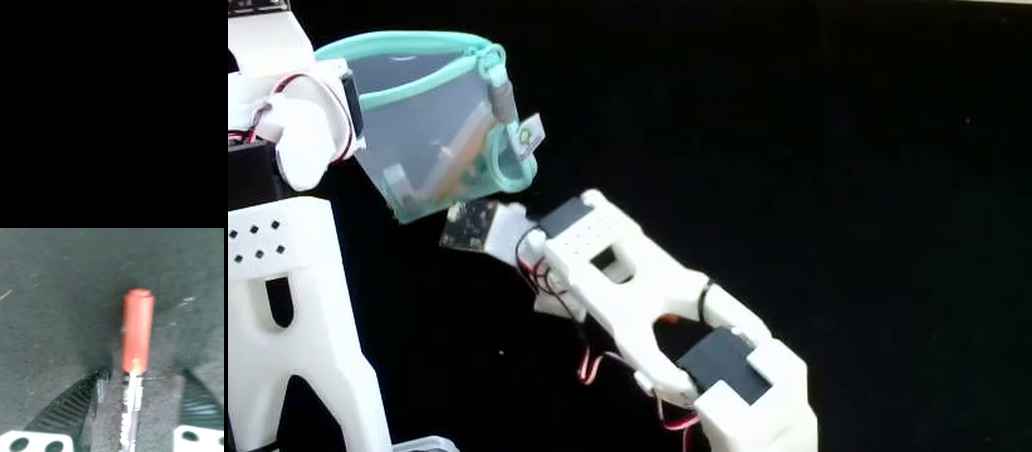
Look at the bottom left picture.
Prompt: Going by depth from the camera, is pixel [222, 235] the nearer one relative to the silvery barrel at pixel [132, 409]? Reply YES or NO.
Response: YES

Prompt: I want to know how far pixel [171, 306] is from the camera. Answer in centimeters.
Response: 10.6 cm

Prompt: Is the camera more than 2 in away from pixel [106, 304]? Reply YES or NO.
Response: YES

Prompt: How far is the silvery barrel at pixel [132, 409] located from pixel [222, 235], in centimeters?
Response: 9.6 cm

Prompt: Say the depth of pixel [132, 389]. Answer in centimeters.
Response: 11.0 cm

